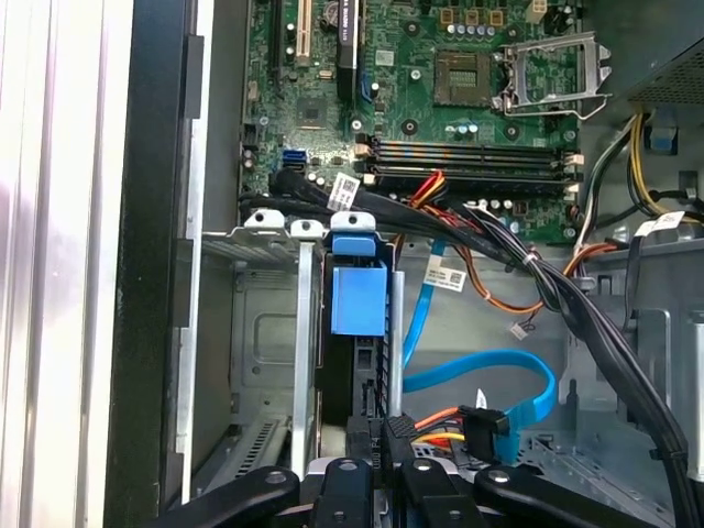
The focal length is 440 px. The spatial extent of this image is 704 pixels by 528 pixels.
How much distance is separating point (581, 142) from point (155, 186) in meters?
0.309

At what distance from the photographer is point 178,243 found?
15.4 cm

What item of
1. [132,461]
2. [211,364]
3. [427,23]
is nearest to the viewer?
[132,461]

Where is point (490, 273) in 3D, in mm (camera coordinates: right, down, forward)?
(104, 3, 324)

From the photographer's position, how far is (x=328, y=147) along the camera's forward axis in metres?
0.313

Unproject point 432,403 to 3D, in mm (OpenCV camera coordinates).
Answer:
(62, 100, 324)

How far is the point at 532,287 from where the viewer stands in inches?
12.77

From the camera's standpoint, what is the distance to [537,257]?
25.1cm

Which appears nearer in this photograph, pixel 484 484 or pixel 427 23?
pixel 484 484

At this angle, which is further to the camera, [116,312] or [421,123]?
[421,123]

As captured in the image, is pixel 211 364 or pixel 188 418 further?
pixel 211 364

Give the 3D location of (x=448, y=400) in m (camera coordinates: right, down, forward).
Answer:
(0.074, 0.098, 0.324)

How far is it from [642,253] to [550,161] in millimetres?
98

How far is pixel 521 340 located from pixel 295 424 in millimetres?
216

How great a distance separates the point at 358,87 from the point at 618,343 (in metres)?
0.220

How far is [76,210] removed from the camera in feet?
1.065

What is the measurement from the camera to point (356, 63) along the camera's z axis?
0.252 metres

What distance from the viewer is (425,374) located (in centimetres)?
21.5

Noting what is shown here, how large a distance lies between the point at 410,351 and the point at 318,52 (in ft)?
0.729

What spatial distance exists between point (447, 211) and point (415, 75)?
0.383 feet

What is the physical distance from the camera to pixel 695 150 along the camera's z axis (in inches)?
13.05

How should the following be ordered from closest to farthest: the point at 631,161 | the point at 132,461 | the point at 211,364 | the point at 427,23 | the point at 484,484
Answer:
the point at 484,484 < the point at 132,461 < the point at 211,364 < the point at 631,161 < the point at 427,23

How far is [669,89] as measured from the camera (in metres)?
0.274
